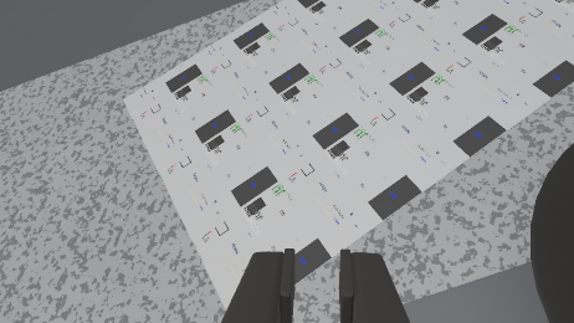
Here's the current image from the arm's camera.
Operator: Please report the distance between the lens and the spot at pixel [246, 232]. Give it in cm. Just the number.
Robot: 27.9
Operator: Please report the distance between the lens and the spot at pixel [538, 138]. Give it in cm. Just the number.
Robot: 25.2
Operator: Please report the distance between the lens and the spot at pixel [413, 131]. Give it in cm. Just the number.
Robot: 28.0
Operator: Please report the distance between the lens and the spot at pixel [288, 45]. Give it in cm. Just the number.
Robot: 35.4
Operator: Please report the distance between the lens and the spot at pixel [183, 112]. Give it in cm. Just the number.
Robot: 34.9
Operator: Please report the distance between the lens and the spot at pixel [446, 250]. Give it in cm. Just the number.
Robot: 23.7
